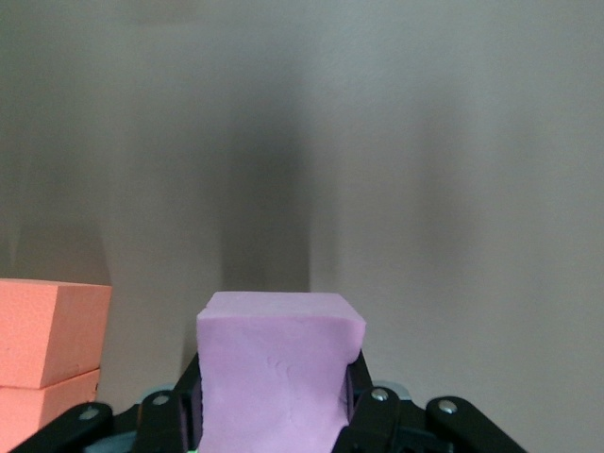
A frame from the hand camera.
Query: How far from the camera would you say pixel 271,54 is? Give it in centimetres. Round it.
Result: I'd say 31 cm.
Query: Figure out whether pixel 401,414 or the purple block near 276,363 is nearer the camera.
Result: Pixel 401,414.
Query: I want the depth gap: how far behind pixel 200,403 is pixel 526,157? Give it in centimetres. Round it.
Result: I'd say 17 cm.
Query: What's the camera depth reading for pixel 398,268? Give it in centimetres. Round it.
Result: Depth: 28 cm.
